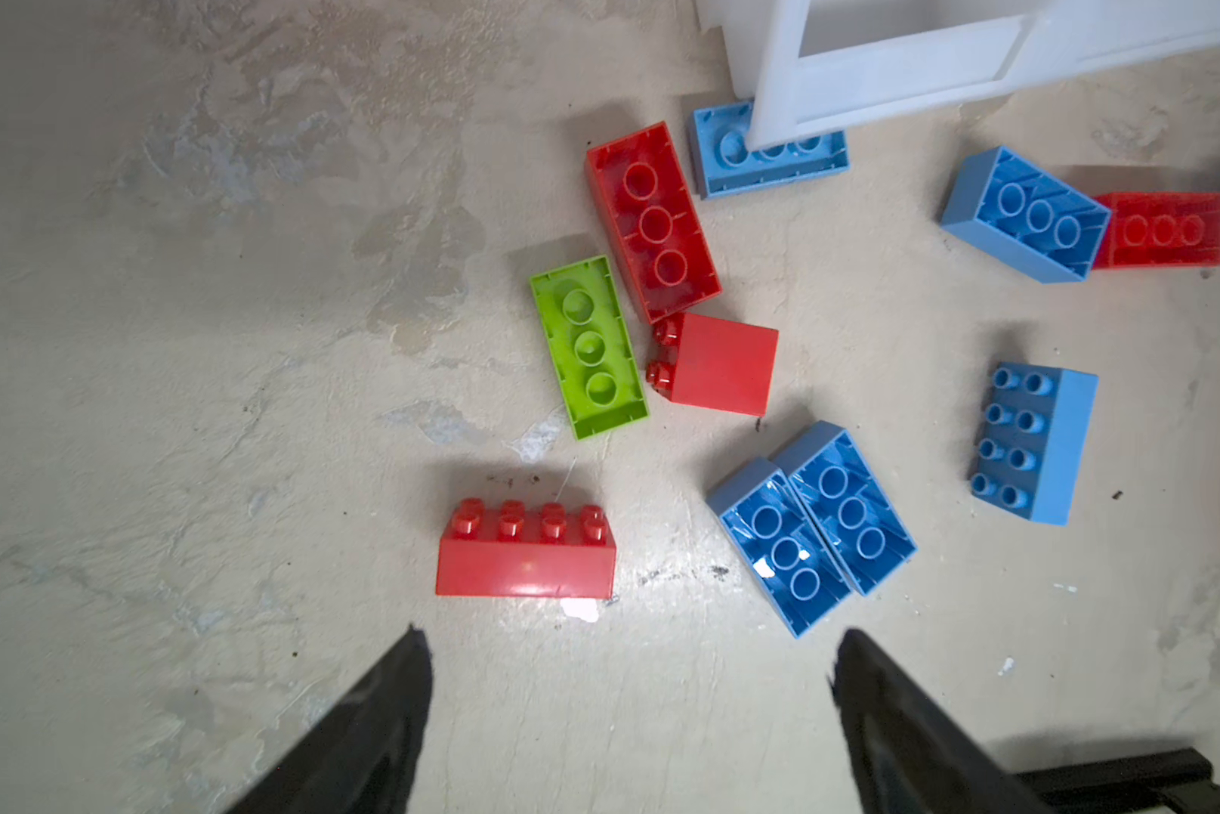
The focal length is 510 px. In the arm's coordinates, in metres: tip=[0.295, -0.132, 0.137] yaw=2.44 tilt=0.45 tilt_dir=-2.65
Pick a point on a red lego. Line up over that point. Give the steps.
Red lego: at (524, 556)
Where the gripper would land: (577, 474)
Offset right in the image ≈ -0.021 m
Offset up in the image ≈ -0.019 m
Image right, in the arm's axes = (cos(yaw), sin(yaw)) = (cos(2.44), sin(2.44)) = (-0.764, 0.645)
Image up, in the arm's axes = (-sin(yaw), cos(yaw)) = (-0.645, -0.764)
Move = offset right × image right + offset up × image up = -0.021 × (-0.764, 0.645) + (-0.019) × (-0.645, -0.764) = (0.028, 0.001) m
Goal = tip + move = (0.295, -0.132) + (0.028, 0.001) = (0.323, -0.131) m
Distance to move = √(0.028² + 0.001²) = 0.028 m
Already lined up (within 0.02 m)? 0.028 ≥ 0.02, so no
